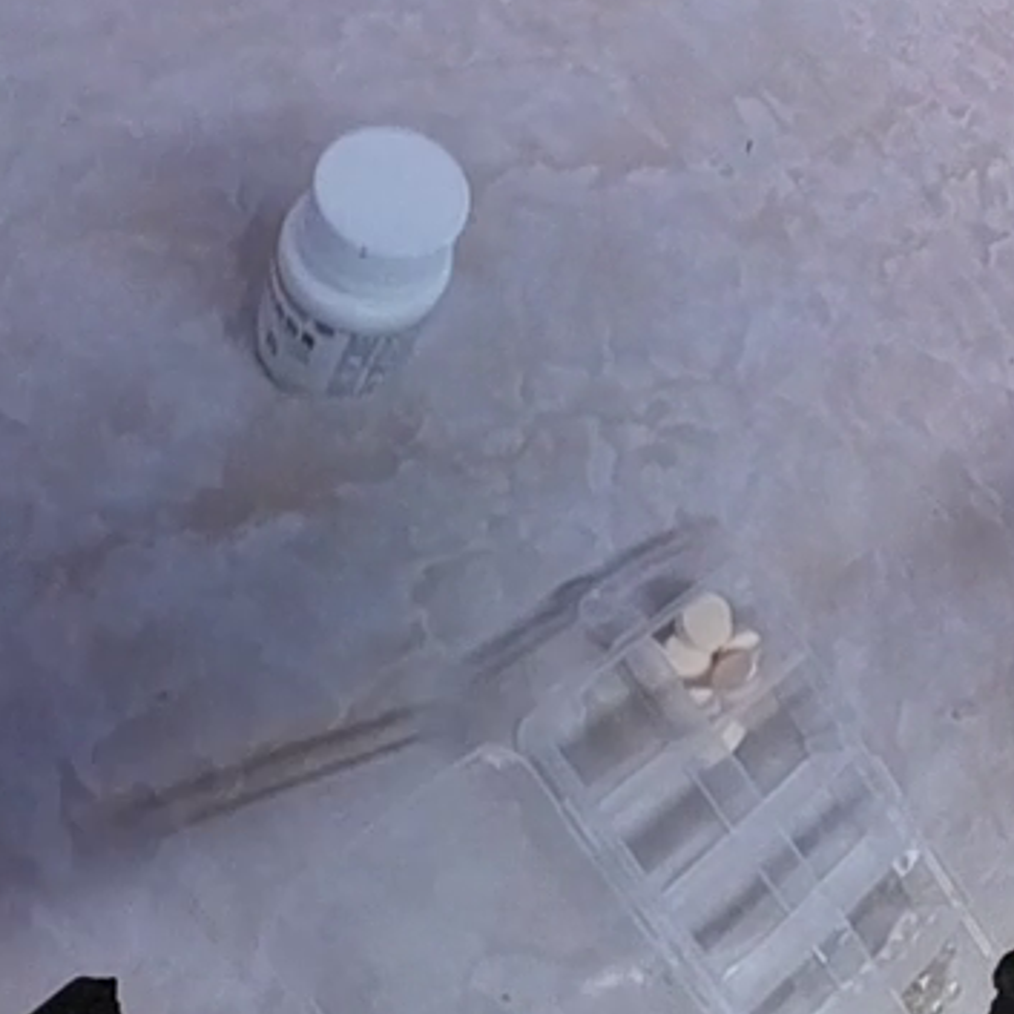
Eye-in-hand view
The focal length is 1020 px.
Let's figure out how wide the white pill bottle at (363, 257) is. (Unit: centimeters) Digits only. 3.3
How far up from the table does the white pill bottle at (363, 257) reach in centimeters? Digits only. 5.9
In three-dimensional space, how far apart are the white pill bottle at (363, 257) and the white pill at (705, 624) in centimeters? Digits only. 11.2
